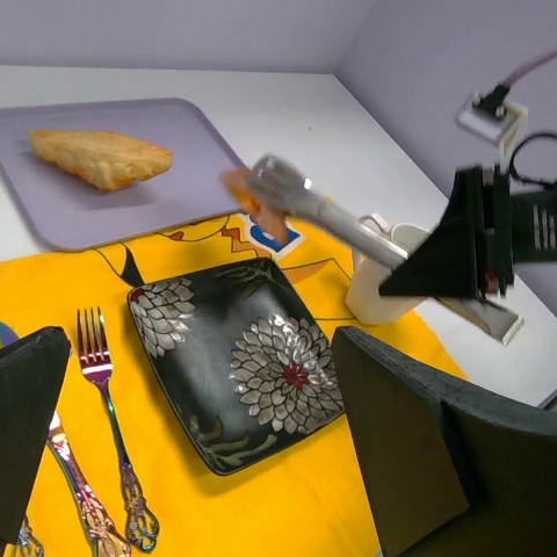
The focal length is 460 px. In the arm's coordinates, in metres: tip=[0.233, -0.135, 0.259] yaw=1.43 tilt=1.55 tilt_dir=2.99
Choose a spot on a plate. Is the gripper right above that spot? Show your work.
Plate: at (239, 353)
Going straight down, the gripper lands at: (94, 503)
Gap right in the picture ≈ 0.121 m
Gap up in the picture ≈ 0.147 m
Picture right, in the arm's axes = (cos(yaw), sin(yaw)) = (cos(1.43), sin(1.43)) = (0.140, 0.990)
Picture up, in the arm's axes = (-sin(yaw), cos(yaw)) = (-0.990, 0.140)
Move = gap right * picture right + gap up * picture up = 0.121 * (0.140, 0.990) + 0.147 * (-0.990, 0.140) = (-0.129, 0.140) m
Target = tip + move = (0.233, -0.135) + (-0.129, 0.140) = (0.104, 0.005) m
Distance to move = sqrt((-0.129)^2 + 0.140^2) = 0.190 m
Lined up (within 0.02 m)? 0.190 >= 0.02, so no
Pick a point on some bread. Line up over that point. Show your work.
Bread: at (110, 159)
Going straight down, the gripper lands at: (94, 503)
Gap right in the picture ≈ -0.041 m, after correcting for the viewing angle (in raw pixels, the point is right of the landing spot)
Gap up in the picture ≈ 0.325 m
Picture right, in the arm's axes = (cos(yaw), sin(yaw)) = (cos(1.43), sin(1.43)) = (0.140, 0.990)
Picture up, in the arm's axes = (-sin(yaw), cos(yaw)) = (-0.990, 0.140)
Move = gap right * picture right + gap up * picture up = -0.041 * (0.140, 0.990) + 0.325 * (-0.990, 0.140) = (-0.327, 0.005) m
Target = tip + move = (0.233, -0.135) + (-0.327, 0.005) = (-0.094, -0.130) m
Distance to move = sqrt((-0.327)^2 + 0.005^2) = 0.327 m
Lined up before moving (within 0.02 m)? 0.327 >= 0.02, so no
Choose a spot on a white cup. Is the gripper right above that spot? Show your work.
White cup: at (373, 308)
Going straight down, the gripper lands at: (94, 503)
Gap right in the picture ≈ 0.279 m
Gap up in the picture ≈ 0.220 m
Picture right, in the arm's axes = (cos(yaw), sin(yaw)) = (cos(1.43), sin(1.43)) = (0.140, 0.990)
Picture up, in the arm's axes = (-sin(yaw), cos(yaw)) = (-0.990, 0.140)
Move = gap right * picture right + gap up * picture up = 0.279 * (0.140, 0.990) + 0.220 * (-0.990, 0.140) = (-0.179, 0.307) m
Target = tip + move = (0.233, -0.135) + (-0.179, 0.307) = (0.054, 0.172) m
Distance to move = sqrt((-0.179)^2 + 0.307^2) = 0.355 m
Lined up (within 0.02 m)? 0.355 >= 0.02, so no
